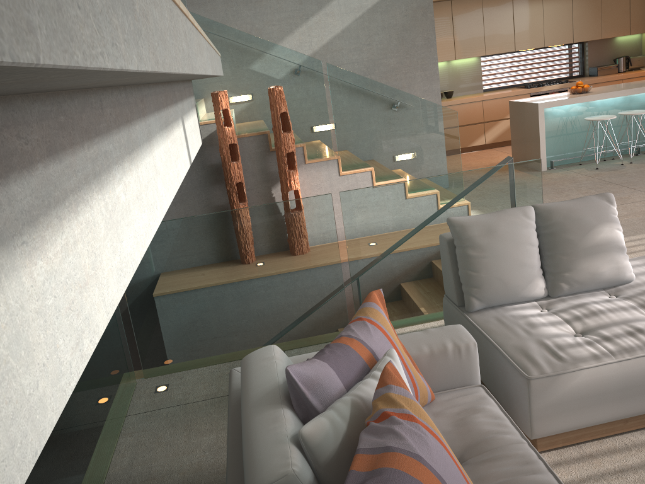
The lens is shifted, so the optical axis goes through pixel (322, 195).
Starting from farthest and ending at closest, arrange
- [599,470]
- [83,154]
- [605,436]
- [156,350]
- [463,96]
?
[463,96], [156,350], [605,436], [599,470], [83,154]

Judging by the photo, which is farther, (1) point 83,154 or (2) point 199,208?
(2) point 199,208

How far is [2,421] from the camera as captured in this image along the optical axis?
0.80m

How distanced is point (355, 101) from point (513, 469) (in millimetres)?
4100

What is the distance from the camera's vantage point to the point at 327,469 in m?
1.51

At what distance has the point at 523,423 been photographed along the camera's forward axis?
7.78 ft

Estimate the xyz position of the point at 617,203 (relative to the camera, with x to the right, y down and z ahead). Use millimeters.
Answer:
(2973, 87, 5608)

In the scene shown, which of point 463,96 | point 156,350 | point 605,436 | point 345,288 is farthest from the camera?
point 463,96

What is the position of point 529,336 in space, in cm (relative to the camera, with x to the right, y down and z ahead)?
(96, 65, 258)

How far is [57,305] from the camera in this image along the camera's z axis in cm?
108

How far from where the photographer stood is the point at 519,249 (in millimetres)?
2893

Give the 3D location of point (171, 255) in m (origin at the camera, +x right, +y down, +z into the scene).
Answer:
(-0.91, 0.36, 3.35)

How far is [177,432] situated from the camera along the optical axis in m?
2.91

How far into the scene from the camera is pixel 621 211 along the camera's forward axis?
211 inches

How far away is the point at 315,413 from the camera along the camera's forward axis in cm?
171

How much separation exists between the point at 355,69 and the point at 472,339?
491 centimetres

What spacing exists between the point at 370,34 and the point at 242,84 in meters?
2.12

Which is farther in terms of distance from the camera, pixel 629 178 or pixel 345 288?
pixel 629 178

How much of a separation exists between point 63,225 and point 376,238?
2515 mm

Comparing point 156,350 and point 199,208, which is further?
point 199,208

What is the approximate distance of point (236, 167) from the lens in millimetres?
5136

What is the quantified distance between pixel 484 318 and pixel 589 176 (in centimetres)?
474

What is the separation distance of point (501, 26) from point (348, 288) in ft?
19.9
